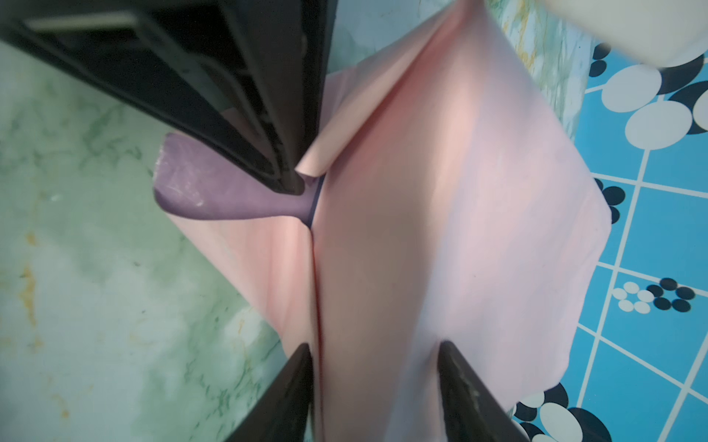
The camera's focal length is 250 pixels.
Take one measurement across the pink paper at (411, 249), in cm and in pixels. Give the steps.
Real size ~ 16.5 cm
Opposite edges: (279, 333), (574, 147)
Size in the image = sqrt((574 - 279)**2 + (333 - 147)**2) = 349 px
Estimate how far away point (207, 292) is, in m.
0.11
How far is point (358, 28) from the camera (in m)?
0.13
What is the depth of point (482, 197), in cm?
8.3
